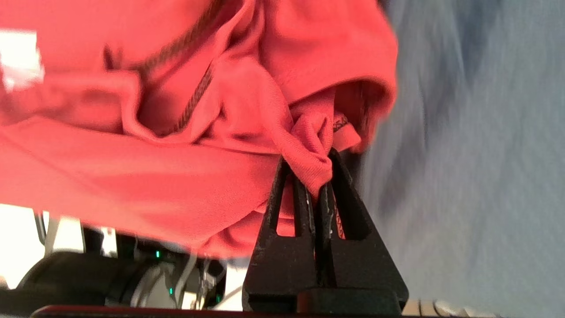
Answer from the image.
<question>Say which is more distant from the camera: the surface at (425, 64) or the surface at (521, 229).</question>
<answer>The surface at (521, 229)</answer>
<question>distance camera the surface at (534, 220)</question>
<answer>Around 6.4 in</answer>
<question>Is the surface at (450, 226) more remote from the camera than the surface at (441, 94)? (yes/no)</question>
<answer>Yes</answer>
